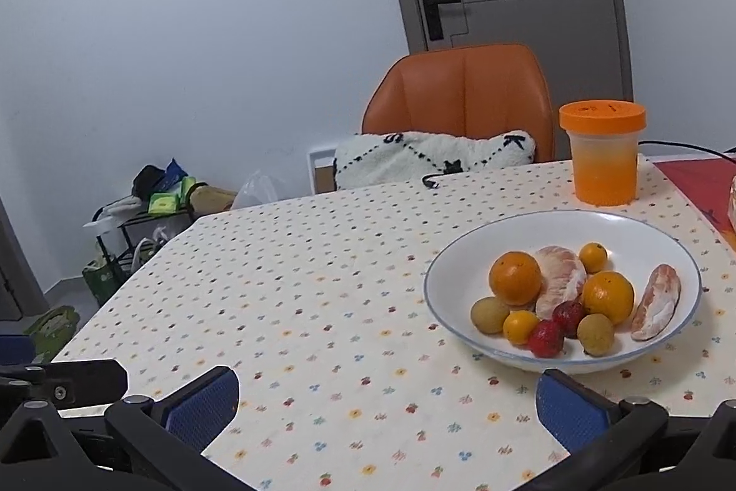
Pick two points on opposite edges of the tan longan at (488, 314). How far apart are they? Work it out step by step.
Real size ≈ 2.7 cm
Opposite edges: (481, 332), (496, 297)
Size in pixels = √((496 - 481)² + (332 - 297)²) = 38 px
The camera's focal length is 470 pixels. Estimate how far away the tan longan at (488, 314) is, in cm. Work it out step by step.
Depth = focal length × real size / size in pixels = 470 × 2.7 / 38 = 33.4 cm
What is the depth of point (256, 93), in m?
1.808
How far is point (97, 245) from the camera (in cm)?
215.7
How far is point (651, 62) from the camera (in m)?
1.368
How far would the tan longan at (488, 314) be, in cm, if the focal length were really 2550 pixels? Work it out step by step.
Depth = focal length × real size / size in pixels = 2550 × 2.7 / 38 = 181.2 cm
